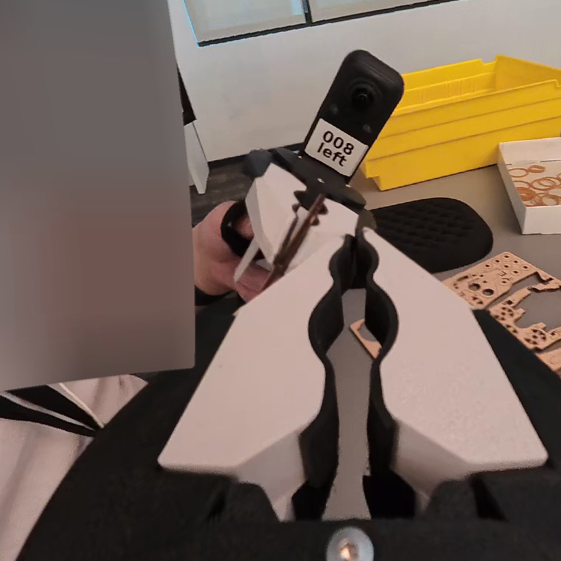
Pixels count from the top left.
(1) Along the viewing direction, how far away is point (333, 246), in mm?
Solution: 122 millimeters
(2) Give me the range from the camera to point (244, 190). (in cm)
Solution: 261.7 centimeters
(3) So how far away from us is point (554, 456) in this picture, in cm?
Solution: 5.8 centimeters
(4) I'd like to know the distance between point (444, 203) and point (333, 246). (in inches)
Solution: 14.7 inches
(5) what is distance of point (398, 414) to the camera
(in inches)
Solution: 2.7 inches
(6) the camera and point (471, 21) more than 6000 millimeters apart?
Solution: no
